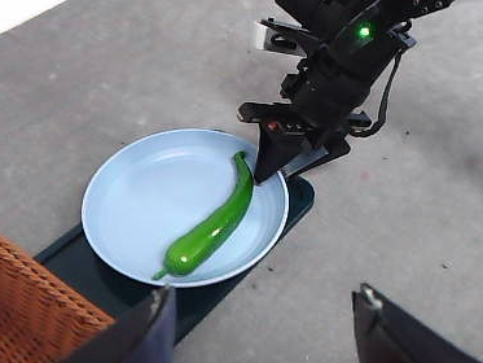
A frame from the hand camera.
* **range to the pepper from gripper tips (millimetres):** 429
